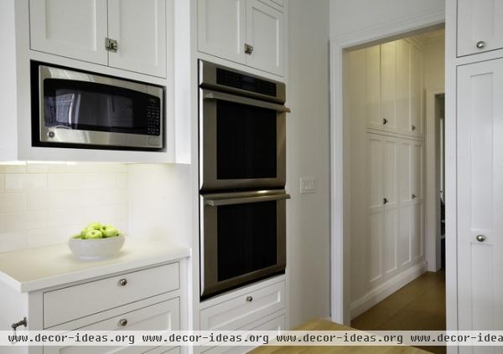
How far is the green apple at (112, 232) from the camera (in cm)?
161.2
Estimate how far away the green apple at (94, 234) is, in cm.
156.2
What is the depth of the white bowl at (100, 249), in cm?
153.6
